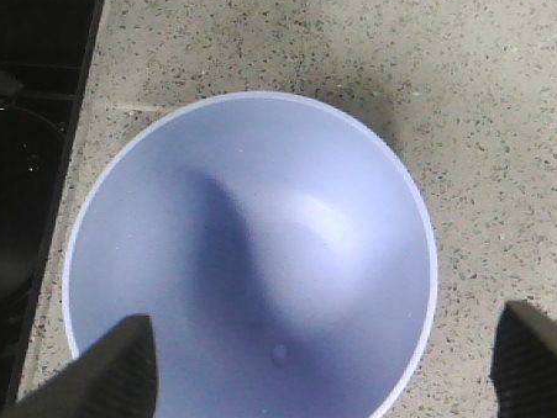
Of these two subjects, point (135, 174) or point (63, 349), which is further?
point (63, 349)

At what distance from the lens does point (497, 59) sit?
1.031ft

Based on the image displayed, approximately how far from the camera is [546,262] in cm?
28.7

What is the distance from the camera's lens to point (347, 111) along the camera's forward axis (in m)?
0.323

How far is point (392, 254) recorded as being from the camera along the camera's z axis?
0.257 meters

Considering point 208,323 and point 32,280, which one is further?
point 32,280

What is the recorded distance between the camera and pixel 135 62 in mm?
352

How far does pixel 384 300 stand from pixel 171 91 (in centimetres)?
17.2

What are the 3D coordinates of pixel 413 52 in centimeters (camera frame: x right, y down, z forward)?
(7.4, -8.6, 32.4)

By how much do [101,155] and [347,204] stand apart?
146mm

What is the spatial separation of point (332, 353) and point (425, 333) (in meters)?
0.063

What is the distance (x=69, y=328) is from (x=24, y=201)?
0.386 ft

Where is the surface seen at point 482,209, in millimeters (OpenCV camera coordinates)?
(103, 0, 299)

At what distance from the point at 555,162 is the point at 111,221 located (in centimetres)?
21.6

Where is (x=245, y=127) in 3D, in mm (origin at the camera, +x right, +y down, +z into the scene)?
(-15, -38, 283)

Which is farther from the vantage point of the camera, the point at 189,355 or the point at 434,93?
the point at 434,93

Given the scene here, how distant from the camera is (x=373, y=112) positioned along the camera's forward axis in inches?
12.60

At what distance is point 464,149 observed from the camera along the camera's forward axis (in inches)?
12.08

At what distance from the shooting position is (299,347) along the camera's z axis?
11.31 inches

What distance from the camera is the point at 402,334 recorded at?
0.237 meters

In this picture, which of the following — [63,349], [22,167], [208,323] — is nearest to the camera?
[208,323]

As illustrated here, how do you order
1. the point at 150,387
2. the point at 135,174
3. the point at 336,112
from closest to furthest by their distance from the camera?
the point at 150,387, the point at 336,112, the point at 135,174

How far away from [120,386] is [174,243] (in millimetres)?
209
